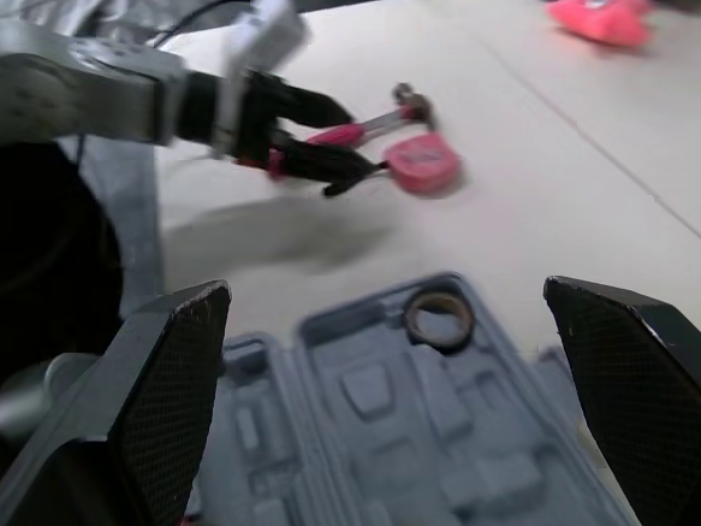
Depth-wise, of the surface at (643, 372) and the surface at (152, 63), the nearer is the surface at (643, 372).
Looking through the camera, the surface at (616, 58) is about 52.3 centimetres away.
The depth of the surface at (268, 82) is 31.4 centimetres.
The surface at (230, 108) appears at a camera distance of 30.6 centimetres.
